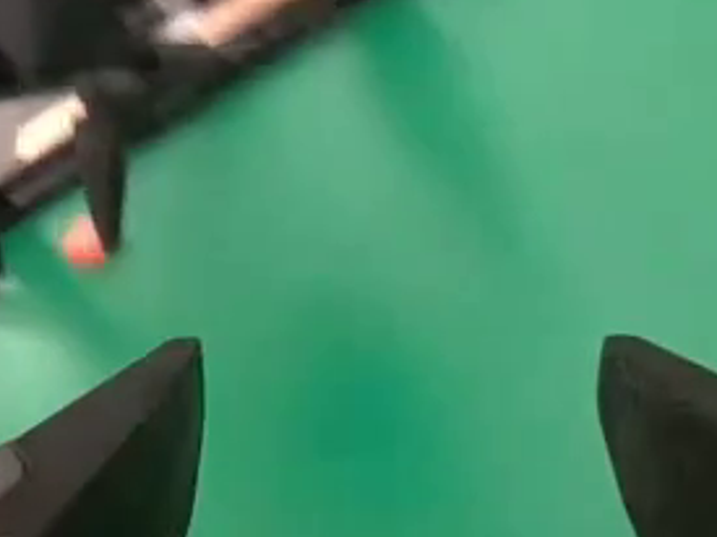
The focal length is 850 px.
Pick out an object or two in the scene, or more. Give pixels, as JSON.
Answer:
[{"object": "pink block", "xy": [84, 241]}]

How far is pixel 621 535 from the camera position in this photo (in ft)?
0.92

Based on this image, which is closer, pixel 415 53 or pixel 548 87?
pixel 548 87

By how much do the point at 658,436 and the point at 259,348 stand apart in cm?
34.4

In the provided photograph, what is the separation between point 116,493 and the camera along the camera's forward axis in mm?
73

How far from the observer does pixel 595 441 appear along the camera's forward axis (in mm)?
305

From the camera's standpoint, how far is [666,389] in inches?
3.55

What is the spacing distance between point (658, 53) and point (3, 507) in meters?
0.43

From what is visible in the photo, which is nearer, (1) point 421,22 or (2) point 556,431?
(2) point 556,431

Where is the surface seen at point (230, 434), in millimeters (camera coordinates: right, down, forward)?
(-60, 77, 393)

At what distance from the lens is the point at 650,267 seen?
13.55 inches

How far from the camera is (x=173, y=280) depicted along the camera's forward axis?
1.636 ft

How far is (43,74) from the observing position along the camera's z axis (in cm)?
33.1

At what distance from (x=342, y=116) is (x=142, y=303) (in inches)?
6.71

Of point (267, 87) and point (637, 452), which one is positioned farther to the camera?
point (267, 87)

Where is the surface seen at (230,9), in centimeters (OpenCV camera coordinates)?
(-10.8, -21.8, 69.4)

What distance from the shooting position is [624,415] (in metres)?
0.10

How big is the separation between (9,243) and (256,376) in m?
0.32
